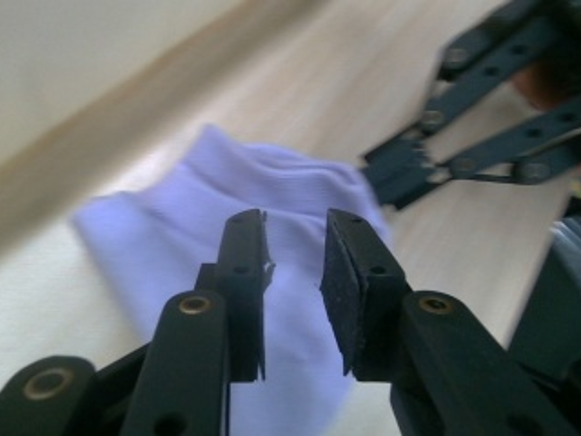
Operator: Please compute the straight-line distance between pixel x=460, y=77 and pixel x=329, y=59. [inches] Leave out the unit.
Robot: 2.9
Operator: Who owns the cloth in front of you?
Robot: Can't tell from the photo
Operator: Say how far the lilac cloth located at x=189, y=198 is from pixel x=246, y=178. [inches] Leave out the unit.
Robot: 0.9
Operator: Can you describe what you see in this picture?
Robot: My dark gripper jaws are open over a lilac cloth on a pale surface, and another dark gripper is touching the cloth's edge from the right.
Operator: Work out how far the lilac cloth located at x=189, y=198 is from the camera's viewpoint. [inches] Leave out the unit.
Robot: 5.8
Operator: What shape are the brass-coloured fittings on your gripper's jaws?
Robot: Round, like rings
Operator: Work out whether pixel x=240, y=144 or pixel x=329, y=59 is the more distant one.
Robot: pixel x=329, y=59
